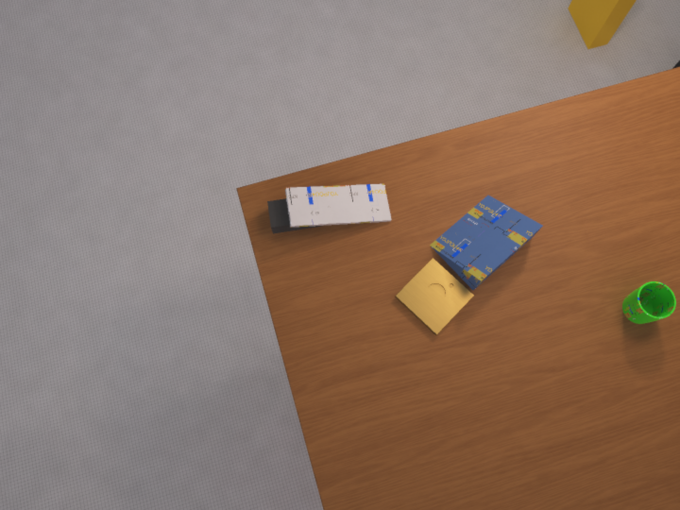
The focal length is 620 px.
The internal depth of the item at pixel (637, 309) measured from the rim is 6.5 cm.
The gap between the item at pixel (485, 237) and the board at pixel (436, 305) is 0.9 cm.
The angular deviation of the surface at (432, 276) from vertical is 90 deg.
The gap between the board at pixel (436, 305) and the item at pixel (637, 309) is 26.1 cm.
